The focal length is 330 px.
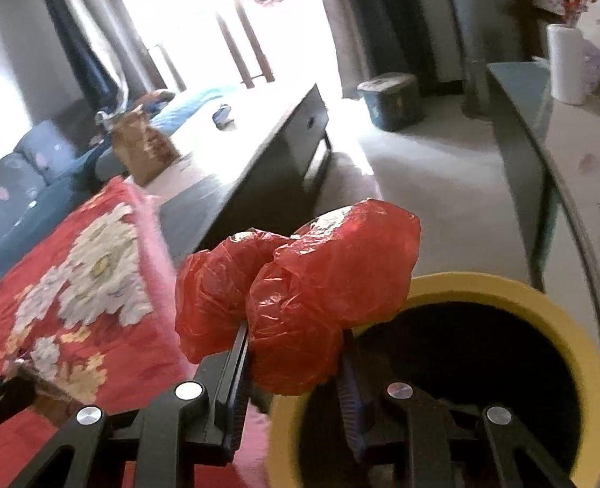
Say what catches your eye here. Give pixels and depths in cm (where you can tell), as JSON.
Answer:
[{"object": "crumpled red plastic bag", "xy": [306, 285], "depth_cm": 10.0}, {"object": "dark low cabinet", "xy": [268, 178], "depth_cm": 95.3}, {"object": "bin", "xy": [575, 334]}]

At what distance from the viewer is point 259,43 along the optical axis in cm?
210.3

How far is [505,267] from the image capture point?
83.1 centimetres

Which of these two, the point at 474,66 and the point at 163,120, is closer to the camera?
the point at 474,66

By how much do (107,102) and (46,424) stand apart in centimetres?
275.4

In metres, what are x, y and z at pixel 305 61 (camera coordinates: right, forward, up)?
(0.052, 2.397, 1.476)

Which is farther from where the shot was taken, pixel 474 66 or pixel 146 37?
pixel 146 37

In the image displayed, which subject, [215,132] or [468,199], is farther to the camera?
[215,132]

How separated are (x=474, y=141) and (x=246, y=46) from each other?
1764 mm

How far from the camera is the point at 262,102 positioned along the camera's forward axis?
1.303 meters

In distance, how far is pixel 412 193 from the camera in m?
1.224

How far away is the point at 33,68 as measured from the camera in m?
2.159

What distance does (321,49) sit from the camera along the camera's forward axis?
7.471 feet

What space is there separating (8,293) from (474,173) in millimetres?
1545

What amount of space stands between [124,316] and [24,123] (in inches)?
132.32

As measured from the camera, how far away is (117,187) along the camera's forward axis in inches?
25.30

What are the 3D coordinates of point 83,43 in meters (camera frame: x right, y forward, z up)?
(-1.757, 1.922, 1.668)

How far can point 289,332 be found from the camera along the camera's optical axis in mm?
96
